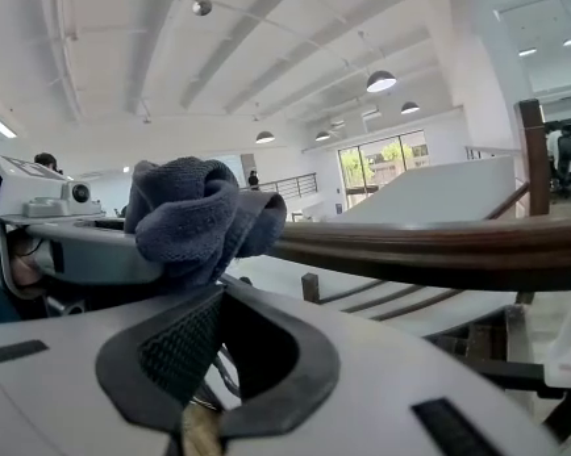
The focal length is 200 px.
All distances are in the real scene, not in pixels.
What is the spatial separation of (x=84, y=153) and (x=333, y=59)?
621.5 centimetres

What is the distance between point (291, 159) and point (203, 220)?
21.244 feet

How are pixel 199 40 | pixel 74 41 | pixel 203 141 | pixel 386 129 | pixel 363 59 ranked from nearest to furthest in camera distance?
1. pixel 74 41
2. pixel 199 40
3. pixel 363 59
4. pixel 203 141
5. pixel 386 129

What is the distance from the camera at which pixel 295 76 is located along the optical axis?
3984mm

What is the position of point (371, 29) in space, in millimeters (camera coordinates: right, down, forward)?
(1877, -3477, 2624)

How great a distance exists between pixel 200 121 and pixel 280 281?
14.962 feet

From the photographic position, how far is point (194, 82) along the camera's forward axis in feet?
11.12

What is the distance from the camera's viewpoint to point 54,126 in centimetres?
222.5

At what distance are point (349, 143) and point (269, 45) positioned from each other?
4.09 meters

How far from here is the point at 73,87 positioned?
1.51m

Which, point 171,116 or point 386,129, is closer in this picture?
point 171,116

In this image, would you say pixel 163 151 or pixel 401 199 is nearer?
pixel 401 199

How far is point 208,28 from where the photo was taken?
2044 mm

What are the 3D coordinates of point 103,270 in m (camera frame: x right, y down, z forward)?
(-0.093, 0.027, 0.077)

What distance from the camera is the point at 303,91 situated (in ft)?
15.28

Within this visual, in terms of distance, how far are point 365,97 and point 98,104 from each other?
711.8 cm

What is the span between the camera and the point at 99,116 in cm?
291.7

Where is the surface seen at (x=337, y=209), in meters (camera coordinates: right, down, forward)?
(1.749, -0.588, 6.821)

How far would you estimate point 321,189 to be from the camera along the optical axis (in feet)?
21.93

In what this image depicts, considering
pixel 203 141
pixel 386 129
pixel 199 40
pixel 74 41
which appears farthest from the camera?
pixel 386 129

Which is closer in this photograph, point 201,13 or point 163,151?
point 201,13

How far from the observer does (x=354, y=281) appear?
2.23 m

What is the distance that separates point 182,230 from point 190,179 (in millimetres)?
26
